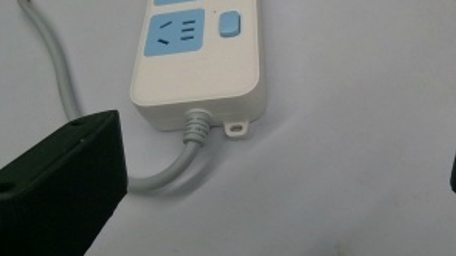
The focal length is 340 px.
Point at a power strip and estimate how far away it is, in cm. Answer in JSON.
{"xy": [199, 72], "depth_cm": 17.8}
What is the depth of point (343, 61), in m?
0.204
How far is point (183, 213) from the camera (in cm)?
17.0
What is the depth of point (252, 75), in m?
0.172
